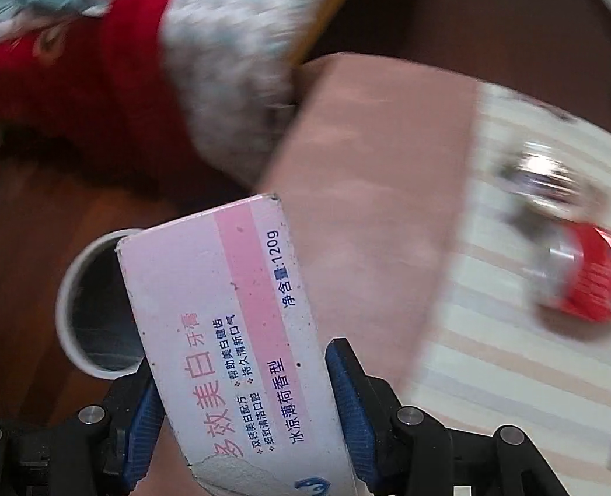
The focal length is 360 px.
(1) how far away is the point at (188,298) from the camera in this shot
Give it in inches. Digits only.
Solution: 3.6
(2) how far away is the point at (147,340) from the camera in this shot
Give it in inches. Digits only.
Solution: 3.5
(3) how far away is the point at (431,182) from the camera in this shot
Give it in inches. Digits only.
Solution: 12.6
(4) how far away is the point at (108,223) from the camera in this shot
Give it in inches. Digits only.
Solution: 35.7
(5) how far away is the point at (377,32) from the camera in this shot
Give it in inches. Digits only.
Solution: 44.1
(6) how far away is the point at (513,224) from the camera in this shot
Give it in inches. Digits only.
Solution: 11.5
